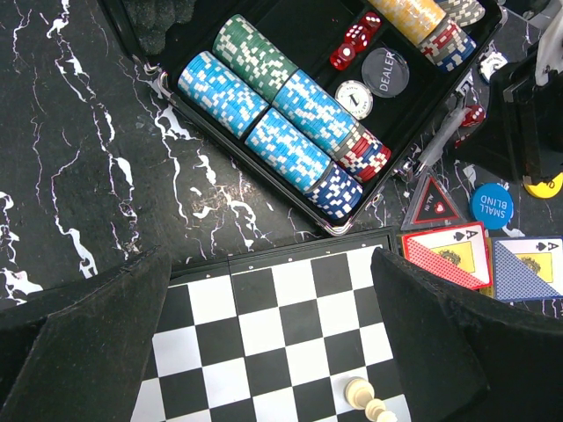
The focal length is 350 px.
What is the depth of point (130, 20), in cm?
22.5
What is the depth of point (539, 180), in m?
0.272
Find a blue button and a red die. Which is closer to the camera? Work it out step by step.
Blue button: pixel (491, 204), depth ~ 36.5 cm
Red die: pixel (358, 37), depth ~ 32.1 cm
Depths: 32.1 < 36.5
Answer: red die
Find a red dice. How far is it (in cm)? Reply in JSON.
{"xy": [343, 56], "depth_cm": 31.9}
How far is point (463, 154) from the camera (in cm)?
34.6
